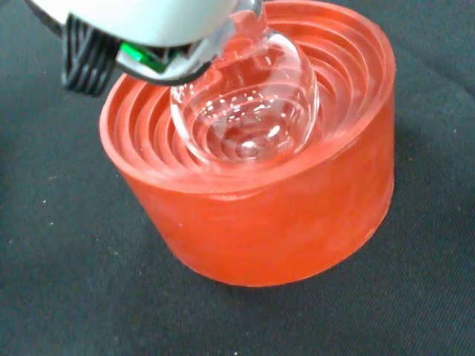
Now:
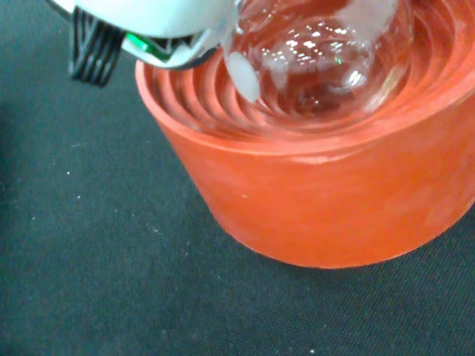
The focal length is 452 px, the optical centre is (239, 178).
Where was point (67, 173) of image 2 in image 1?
[43, 201]
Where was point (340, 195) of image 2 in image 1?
[252, 225]
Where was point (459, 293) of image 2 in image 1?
[355, 306]
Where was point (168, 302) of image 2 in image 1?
[122, 315]
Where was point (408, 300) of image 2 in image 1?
[315, 312]
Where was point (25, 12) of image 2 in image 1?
[14, 53]
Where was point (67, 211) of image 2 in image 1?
[40, 236]
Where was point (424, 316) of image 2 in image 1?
[325, 325]
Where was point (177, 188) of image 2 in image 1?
[137, 216]
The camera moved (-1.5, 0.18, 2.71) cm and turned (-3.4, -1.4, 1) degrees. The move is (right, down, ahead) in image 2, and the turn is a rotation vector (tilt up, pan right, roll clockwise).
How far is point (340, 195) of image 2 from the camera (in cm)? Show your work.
Match in image 1: (252, 225)
Lens distortion: small
With the camera's turn undone = (252, 225) rotated by (3.4, 1.4, -1) degrees = (264, 198)
Disparity in x = 264 - 340 = -76 px
Pixels from centre = 264 - 239 = 25 px
Depth = (focal length * move right - pixels from centre * move ahead) / disparity = (452 * (-1.5) - 25 * 2.71) / (-76) = (-678 - 67.75) / (-76) = -745.75 / (-76) = 9.8 cm
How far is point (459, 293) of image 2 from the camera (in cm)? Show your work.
Match in image 1: (355, 306)
Lens distortion: small
With the camera's turn undone = (355, 306) rotated by (3.4, 1.4, -1) degrees = (367, 276)
Disparity in x = 367 - 459 = -92 px
Pixels from centre = 367 - 239 = 128 px
Depth = (focal length * move right - pixels from centre * move ahead) / disparity = (452 * (-1.5) - 128 * 2.71) / (-92) = (-678 - 346.88) / (-92) = -1024.88 / (-92) = 11.1 cm
